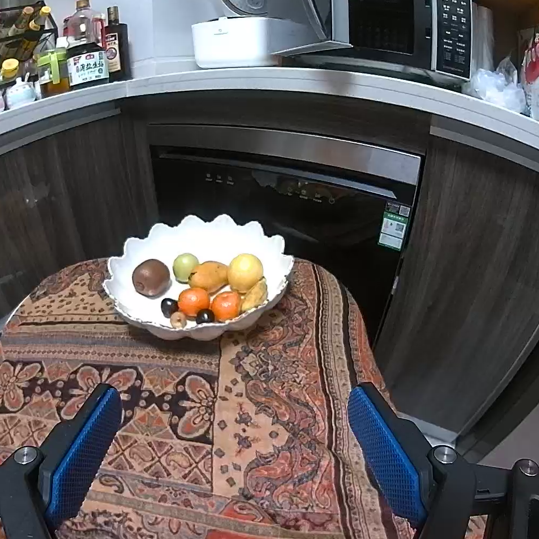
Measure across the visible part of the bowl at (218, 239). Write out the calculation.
Actual size ~ 27.6 cm
Opposite edges: (107, 277), (288, 277)
Size in pixels = 288 - 107 = 181 px
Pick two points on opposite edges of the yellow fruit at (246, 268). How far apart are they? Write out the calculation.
Actual size ~ 5.9 cm
Opposite edges: (230, 285), (258, 258)
Size in pixels = sqrt((258 - 230)**2 + (285 - 258)**2) = 39 px
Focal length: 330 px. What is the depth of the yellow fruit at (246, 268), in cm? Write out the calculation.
Depth = focal length * actual size / size in pixels = 330 * 5.9 / 39 = 49.9 cm
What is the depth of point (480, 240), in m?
0.434
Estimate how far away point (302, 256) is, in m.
0.674
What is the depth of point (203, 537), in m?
0.249
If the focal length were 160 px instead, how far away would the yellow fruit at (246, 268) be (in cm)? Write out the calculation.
Depth = focal length * actual size / size in pixels = 160 * 5.9 / 39 = 24.2 cm
